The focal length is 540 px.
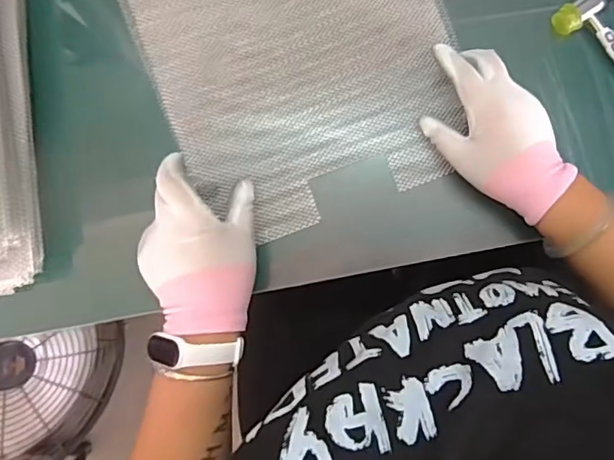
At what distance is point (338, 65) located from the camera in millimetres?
499

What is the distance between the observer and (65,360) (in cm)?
107.3

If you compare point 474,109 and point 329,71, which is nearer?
point 474,109

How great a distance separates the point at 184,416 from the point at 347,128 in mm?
275

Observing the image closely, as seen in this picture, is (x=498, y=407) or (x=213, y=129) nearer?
(x=498, y=407)

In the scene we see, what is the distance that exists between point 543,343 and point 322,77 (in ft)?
1.039

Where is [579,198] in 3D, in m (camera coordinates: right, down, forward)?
(0.225, -0.026, 0.418)

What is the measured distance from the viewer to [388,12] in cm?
48.9

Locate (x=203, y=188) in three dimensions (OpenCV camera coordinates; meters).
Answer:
(-0.090, -0.039, 0.495)

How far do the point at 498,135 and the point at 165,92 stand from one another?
0.288 m

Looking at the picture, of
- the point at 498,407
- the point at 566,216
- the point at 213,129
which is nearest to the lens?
the point at 498,407

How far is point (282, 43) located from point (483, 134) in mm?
206

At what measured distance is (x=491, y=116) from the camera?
42.1 centimetres

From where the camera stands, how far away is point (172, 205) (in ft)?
1.445

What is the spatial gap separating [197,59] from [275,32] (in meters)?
0.076

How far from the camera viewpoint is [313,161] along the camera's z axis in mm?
500

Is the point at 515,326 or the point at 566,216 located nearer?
the point at 515,326

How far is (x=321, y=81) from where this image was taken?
50.0 cm

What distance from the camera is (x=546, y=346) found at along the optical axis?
0.950 feet

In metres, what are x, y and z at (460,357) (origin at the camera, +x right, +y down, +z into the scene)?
(0.091, 0.075, 0.315)

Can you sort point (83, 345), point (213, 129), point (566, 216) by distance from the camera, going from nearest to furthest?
point (566, 216) < point (213, 129) < point (83, 345)

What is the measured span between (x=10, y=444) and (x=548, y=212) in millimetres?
972

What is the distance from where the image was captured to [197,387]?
0.442 m
